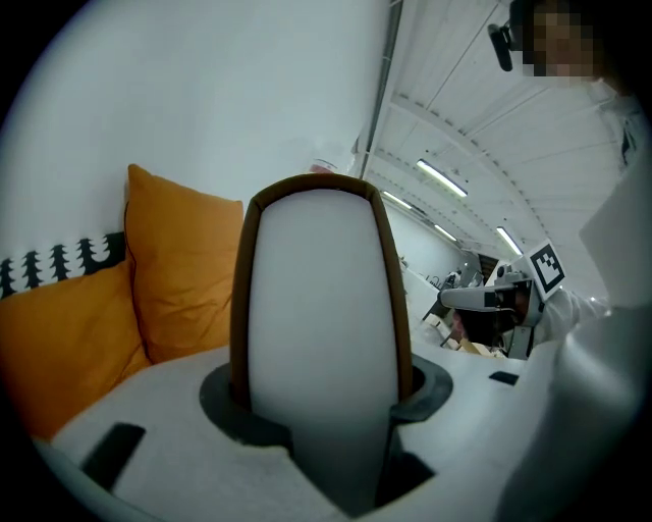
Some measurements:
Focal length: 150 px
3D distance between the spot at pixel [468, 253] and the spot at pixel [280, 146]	6.75 metres
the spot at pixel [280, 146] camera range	0.66 metres
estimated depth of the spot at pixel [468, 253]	4.53 metres
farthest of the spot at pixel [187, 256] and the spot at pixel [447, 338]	The spot at pixel [447, 338]
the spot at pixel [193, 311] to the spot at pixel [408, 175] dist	4.78 metres
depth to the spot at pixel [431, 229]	4.81 metres
